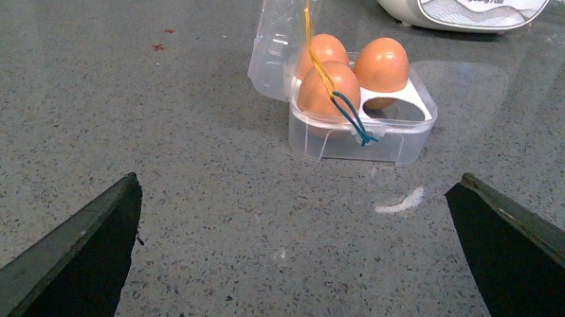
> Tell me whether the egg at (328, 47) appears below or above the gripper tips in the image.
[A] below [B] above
[B] above
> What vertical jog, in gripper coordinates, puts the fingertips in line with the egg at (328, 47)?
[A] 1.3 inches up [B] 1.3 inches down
[B] 1.3 inches down
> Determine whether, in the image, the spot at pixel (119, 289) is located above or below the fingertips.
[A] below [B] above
[A] below
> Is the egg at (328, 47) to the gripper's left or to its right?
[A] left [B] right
[B] right
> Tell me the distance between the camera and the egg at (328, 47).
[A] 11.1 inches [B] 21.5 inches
[A] 11.1 inches
